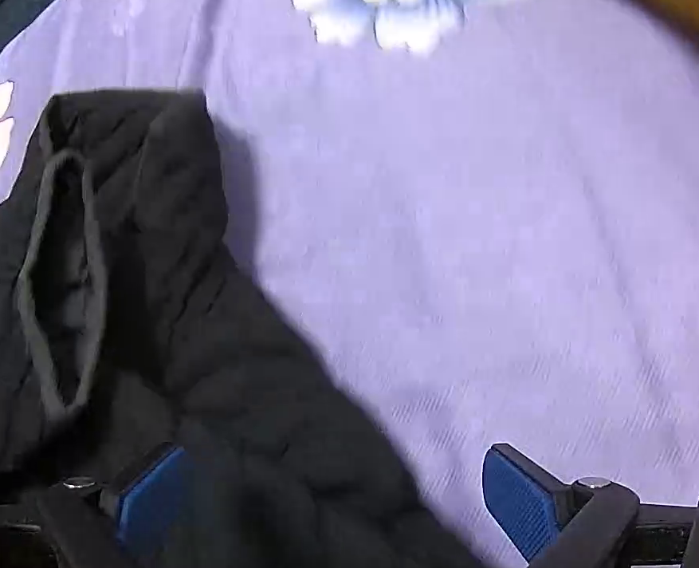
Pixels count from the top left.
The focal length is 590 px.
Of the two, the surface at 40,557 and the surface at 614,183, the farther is the surface at 614,183.
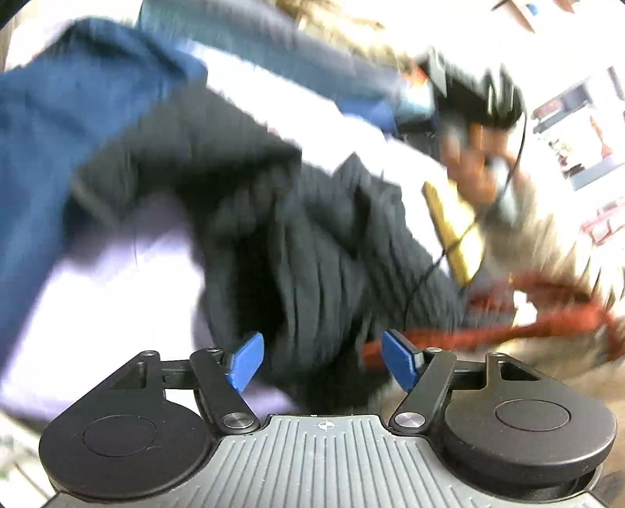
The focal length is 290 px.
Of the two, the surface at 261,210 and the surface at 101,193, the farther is the surface at 261,210.
